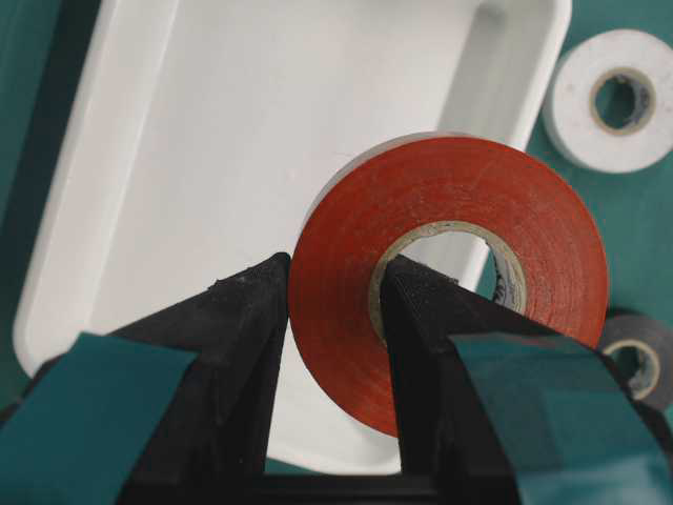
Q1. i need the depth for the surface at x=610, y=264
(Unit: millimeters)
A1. 395mm

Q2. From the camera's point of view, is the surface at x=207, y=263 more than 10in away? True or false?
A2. true

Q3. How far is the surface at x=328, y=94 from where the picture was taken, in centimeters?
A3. 37.7cm

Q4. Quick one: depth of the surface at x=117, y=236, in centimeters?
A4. 38.3cm

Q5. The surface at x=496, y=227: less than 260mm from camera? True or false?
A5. true

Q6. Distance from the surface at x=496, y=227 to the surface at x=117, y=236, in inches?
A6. 11.2in

